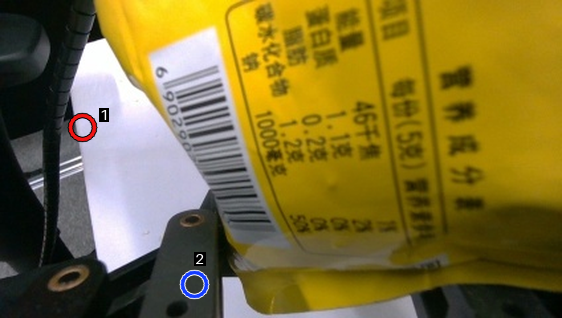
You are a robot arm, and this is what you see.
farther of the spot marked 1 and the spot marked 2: the spot marked 1
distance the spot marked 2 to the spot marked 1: 0.230 m
